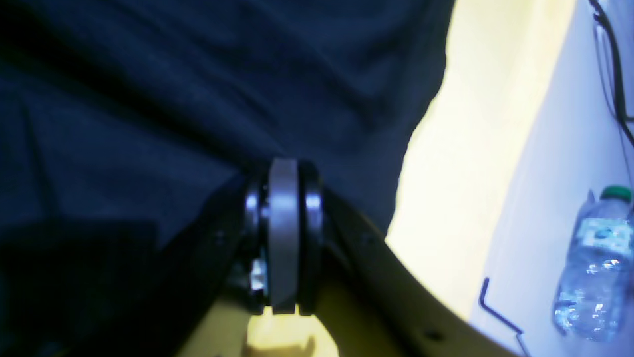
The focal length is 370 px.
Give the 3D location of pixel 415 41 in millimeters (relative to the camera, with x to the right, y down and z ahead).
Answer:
(66, -93, 260)

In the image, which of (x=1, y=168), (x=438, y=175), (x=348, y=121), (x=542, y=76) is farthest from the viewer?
(x=542, y=76)

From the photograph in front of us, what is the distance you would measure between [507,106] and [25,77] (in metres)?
0.377

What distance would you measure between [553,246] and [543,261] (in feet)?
0.120

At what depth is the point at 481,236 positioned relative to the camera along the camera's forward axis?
350mm

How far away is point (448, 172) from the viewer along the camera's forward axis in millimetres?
309

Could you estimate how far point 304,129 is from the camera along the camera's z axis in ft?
0.655

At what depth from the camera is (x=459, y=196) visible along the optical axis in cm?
32.1

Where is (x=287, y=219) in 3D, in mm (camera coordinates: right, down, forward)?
(-8, 11, 93)

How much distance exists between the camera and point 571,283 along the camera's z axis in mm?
509

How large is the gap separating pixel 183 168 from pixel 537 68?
0.396 metres

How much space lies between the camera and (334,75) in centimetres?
20.2

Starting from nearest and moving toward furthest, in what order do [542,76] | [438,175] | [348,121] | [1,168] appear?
[1,168] → [348,121] → [438,175] → [542,76]

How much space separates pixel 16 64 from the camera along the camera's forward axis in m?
0.122

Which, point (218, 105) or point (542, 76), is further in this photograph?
point (542, 76)

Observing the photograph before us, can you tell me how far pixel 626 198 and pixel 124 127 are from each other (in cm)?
66.6

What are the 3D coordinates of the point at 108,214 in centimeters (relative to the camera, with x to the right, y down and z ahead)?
(-8.4, 1.5, 14.0)

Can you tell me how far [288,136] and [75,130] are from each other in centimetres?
9.7

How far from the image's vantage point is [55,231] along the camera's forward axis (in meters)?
0.129

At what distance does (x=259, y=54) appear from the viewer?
17.8 cm

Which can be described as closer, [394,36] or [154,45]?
[154,45]

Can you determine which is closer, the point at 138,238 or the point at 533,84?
the point at 138,238

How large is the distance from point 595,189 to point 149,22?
0.682 meters
